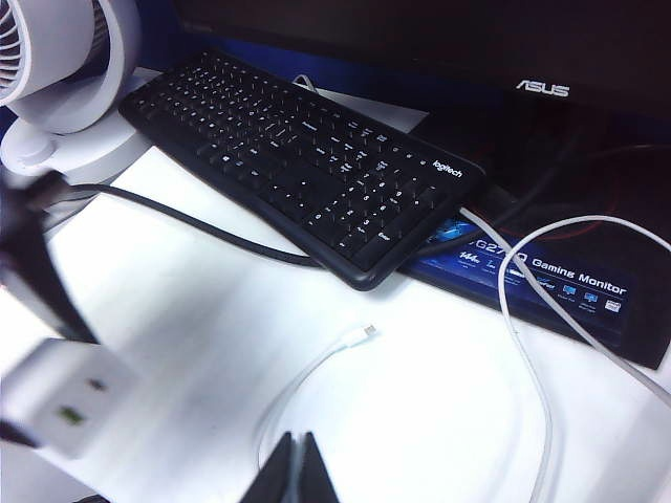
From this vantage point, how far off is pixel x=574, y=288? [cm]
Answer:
Approx. 34.7 cm.
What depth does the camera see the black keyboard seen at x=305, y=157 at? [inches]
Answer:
Approx. 17.7 in.
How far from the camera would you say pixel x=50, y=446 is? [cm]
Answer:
Approx. 20.3 cm.
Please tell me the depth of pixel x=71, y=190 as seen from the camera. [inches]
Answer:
Approx. 21.4 in.
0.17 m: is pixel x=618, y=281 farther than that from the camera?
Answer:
Yes.
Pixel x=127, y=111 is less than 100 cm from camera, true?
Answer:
Yes.
